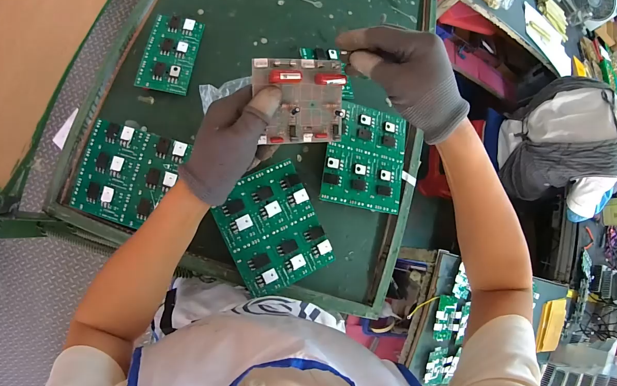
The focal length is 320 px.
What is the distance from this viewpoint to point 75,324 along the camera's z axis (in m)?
0.249

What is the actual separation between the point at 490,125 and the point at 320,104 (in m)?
1.142

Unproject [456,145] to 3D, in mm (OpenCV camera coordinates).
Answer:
(132, -42, 263)

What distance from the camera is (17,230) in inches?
12.29

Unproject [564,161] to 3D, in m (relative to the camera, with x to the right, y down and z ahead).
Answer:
(0.856, -0.105, 0.811)

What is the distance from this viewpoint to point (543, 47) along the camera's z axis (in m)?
1.005

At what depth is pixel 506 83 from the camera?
1.329m

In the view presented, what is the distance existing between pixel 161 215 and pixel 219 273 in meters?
0.165

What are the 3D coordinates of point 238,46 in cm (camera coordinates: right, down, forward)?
(-10.9, -24.0, 47.7)

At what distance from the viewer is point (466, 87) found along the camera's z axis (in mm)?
1380

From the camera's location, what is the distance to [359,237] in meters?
0.501

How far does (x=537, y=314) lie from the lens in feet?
2.662

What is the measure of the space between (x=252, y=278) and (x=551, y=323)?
1.079 m

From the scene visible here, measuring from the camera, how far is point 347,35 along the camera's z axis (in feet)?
0.879

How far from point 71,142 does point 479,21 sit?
1.667 m

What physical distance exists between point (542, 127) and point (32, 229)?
1376mm

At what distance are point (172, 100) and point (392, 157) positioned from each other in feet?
1.156

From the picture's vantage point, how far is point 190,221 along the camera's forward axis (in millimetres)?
296
